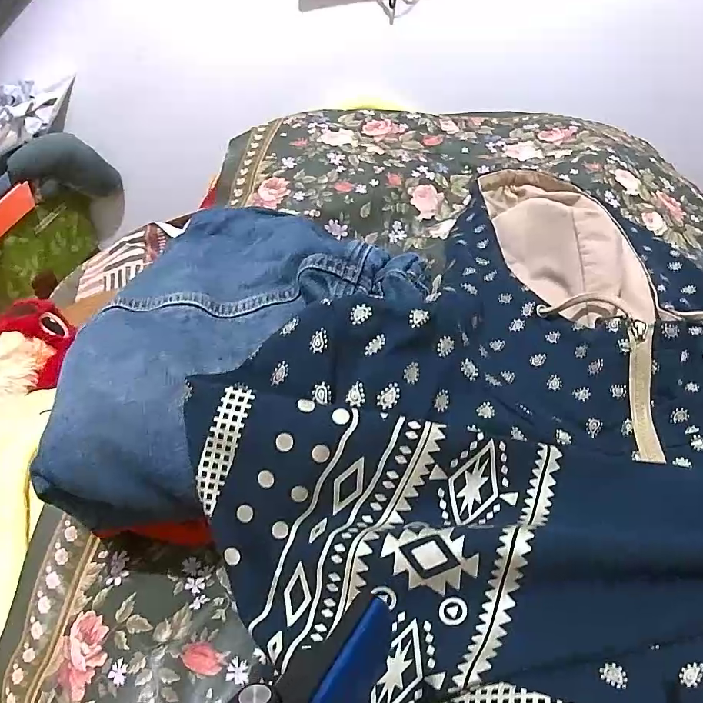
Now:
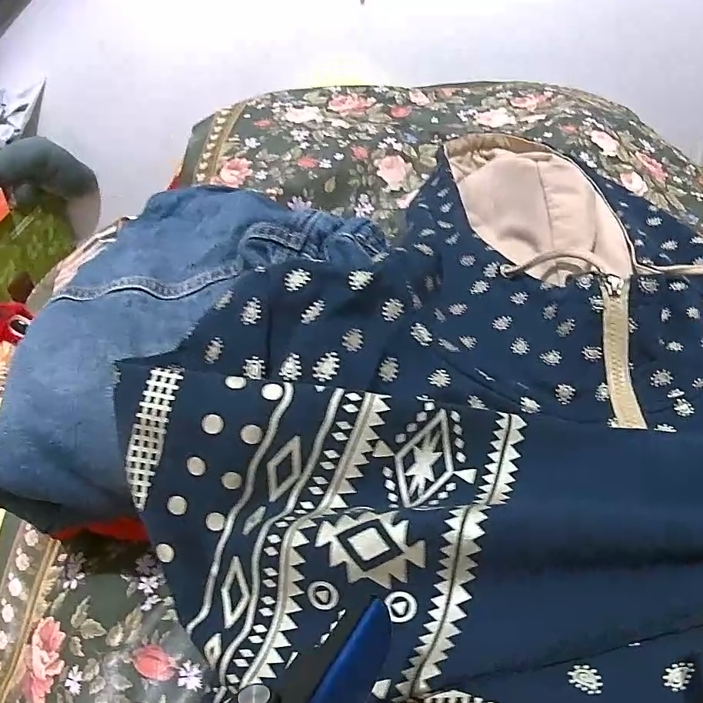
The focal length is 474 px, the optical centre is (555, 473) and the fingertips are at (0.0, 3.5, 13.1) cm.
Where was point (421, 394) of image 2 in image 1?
[470, 425]
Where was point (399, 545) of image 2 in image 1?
[457, 557]
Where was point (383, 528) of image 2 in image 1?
[442, 542]
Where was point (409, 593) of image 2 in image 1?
[461, 599]
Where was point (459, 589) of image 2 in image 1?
[506, 597]
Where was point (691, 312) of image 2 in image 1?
out of view
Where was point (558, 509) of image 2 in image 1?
[592, 530]
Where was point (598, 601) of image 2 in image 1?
[624, 610]
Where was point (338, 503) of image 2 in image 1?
[396, 518]
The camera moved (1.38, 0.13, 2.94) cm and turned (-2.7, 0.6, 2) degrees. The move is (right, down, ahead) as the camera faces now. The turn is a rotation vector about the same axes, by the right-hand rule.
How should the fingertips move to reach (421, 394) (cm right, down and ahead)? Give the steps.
In image 1: (470, 425)
Lens distortion: too large to triangulate
Estimated depth ≈ 20.5 cm
Right of the camera ≈ -6.0 cm
Down from the camera ≈ -3.6 cm
From the fingertips = (right, down, depth) - fingertips = (-6.0, -3.6, 20.5) - (0.0, 3.5, 13.1) = (-6.0, -7.1, 7.4) cm
If I closed now, would that point be between the fingertips? no
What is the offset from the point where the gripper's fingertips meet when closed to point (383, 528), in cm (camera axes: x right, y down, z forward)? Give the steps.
In image 1: (442, 542)
Lens distortion: too large to triangulate
Estimated depth ≈ 15.7 cm
Right of the camera ≈ -6.0 cm
Down from the camera ≈ 1.9 cm
From the fingertips = (right, down, depth) - fingertips = (-6.0, 1.9, 15.7) - (0.0, 3.5, 13.1) = (-6.0, -1.6, 2.6) cm
If I closed now, would that point be between the fingertips? no
